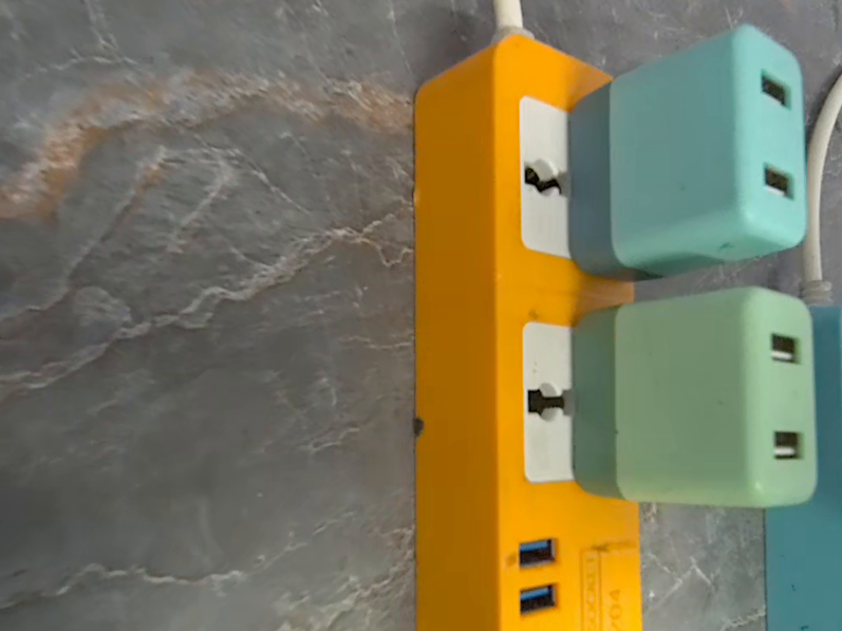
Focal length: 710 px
Question: How wide is the green plug at pixel (699, 401), for grasping purposes?
1: 49 millimeters 2: 98 millimeters
Answer: 1

Question: How far is the teal plug at pixel (694, 147) to the orange power strip at pixel (472, 401)?
1: 201 millimeters 2: 68 millimeters 3: 98 millimeters 4: 140 millimeters
Answer: 2

